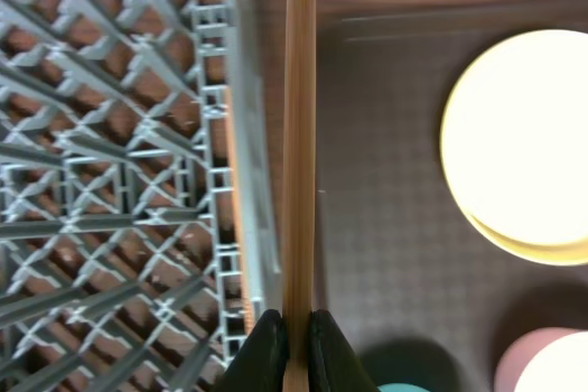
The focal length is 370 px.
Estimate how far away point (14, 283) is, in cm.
29.2
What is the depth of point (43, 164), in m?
0.288
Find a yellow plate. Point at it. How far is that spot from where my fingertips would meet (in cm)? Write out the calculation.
Where the fingertips would meet: pixel (287, 330), depth ≈ 9.5 cm
Yellow plate: pixel (542, 143), depth ≈ 30.0 cm
Ahead = object depth - fingertip depth = 30.0 - 9.5 = 20.5 cm
Right of the fingertips ≈ 21.1 cm
Down from the fingertips ≈ -8.2 cm
Straight-line distance = √(ahead² + right² + down²) = √(20.5² + 21.1² + (-8.2)²) = 30.5 cm
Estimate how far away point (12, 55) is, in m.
0.297
